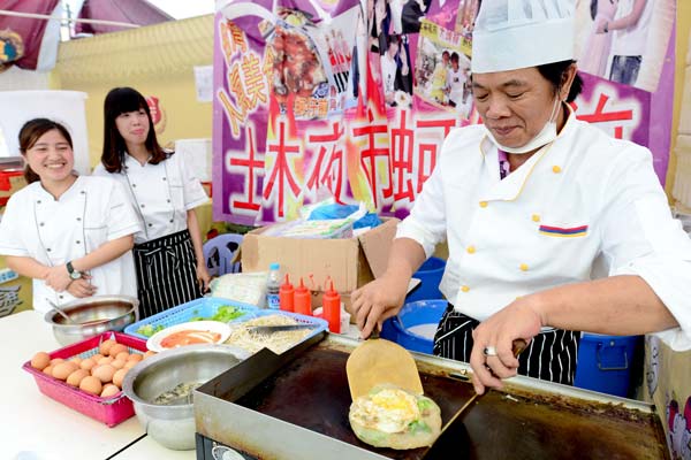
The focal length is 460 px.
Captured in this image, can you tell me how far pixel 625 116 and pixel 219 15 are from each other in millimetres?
2926

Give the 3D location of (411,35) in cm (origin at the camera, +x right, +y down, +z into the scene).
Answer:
(40, -117, 278)

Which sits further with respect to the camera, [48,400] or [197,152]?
[197,152]

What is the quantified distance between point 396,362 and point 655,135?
1.88m

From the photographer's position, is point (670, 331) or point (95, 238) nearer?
point (670, 331)

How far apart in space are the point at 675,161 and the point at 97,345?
8.89ft

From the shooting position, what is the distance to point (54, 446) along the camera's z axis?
129 centimetres

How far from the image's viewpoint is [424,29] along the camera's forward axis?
8.96 feet

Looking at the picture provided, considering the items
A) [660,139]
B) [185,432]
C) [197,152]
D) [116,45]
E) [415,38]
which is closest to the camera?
[185,432]

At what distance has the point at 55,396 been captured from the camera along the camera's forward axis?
1478 mm

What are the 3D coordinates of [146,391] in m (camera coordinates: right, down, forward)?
(-0.58, 0.48, 1.37)

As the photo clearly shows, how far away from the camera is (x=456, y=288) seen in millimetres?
1543

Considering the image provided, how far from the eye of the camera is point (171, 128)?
205 inches

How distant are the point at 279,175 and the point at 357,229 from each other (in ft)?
3.81

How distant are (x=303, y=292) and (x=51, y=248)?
146 cm

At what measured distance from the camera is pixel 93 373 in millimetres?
1456

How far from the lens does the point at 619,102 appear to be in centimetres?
229

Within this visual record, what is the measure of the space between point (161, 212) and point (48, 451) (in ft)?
6.33

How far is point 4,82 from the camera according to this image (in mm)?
5883

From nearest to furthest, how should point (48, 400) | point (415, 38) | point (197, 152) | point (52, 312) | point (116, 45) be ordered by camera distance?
1. point (48, 400)
2. point (52, 312)
3. point (415, 38)
4. point (197, 152)
5. point (116, 45)

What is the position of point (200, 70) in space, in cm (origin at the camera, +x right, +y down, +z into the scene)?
(-149, -165, 479)

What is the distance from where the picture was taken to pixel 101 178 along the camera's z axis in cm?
262
